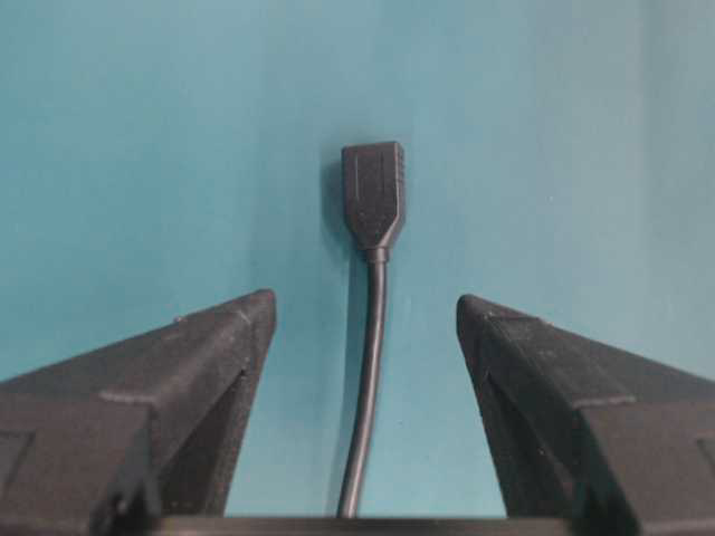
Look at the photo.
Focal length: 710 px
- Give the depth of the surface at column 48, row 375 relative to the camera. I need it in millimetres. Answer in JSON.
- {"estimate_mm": 88}
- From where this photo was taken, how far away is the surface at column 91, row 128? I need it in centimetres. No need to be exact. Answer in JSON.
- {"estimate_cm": 21}
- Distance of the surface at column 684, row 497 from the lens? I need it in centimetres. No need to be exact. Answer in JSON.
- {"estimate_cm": 7}
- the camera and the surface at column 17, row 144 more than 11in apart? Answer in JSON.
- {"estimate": false}
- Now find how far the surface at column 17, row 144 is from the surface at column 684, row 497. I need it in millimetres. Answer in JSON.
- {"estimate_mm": 199}
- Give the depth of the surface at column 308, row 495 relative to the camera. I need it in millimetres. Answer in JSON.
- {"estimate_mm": 197}
